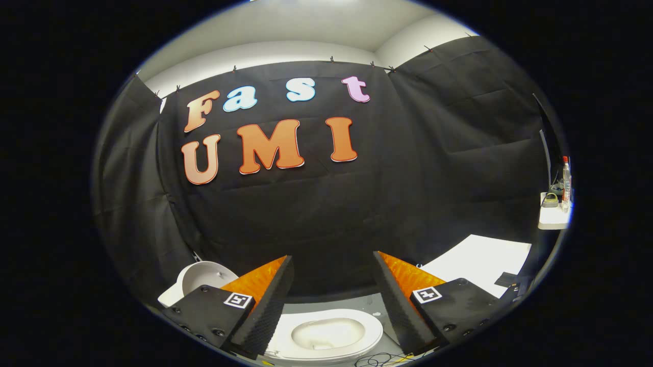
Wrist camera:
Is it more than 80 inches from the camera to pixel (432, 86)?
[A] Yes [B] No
B
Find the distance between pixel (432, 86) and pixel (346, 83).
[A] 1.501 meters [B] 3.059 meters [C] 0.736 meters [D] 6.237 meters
C
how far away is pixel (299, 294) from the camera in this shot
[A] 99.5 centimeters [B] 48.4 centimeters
A
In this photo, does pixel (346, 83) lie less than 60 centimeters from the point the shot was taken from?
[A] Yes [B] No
B
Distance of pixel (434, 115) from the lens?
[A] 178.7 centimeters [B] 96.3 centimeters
B
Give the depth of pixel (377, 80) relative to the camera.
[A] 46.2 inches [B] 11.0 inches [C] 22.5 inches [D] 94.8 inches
A
